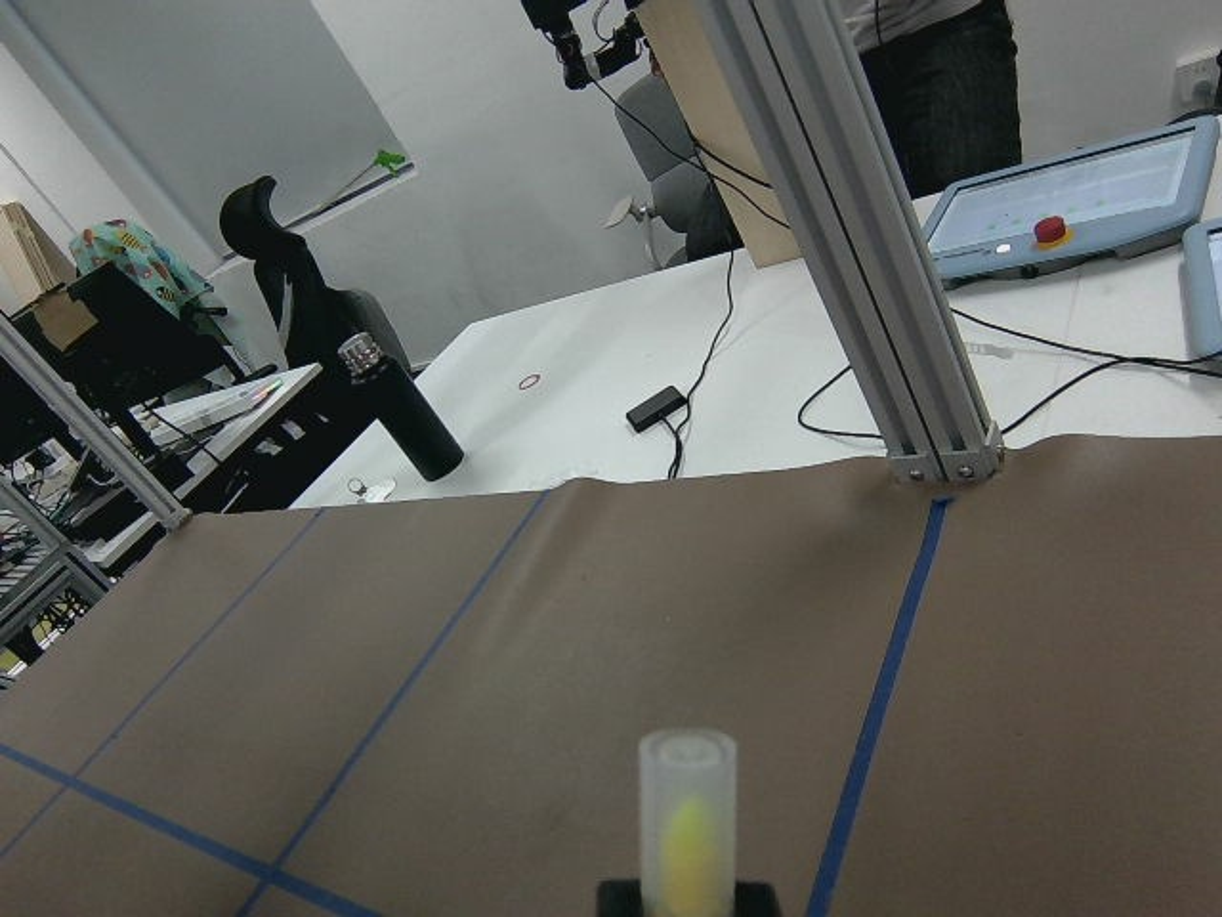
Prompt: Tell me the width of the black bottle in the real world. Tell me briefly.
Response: Somewhere near 0.07 m.

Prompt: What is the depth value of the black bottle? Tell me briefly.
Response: Roughly 1.20 m from the viewpoint.

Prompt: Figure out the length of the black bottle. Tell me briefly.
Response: 0.23 m.

